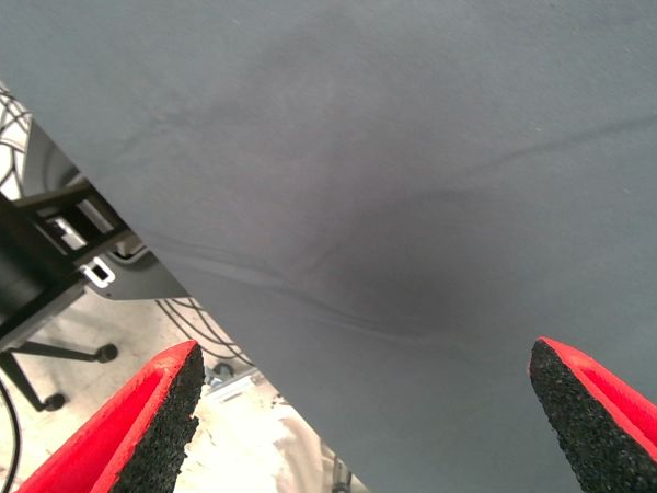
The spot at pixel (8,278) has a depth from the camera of 45 centimetres.
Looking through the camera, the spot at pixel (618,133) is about 20 centimetres away.
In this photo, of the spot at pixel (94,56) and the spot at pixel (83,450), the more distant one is the spot at pixel (94,56).
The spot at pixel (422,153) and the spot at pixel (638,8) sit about 11 centimetres from each other.
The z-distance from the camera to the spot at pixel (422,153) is 22 centimetres.
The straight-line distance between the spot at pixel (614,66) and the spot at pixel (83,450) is 24 centimetres.
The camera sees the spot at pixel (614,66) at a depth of 19 centimetres.
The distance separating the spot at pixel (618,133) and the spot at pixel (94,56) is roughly 26 centimetres.
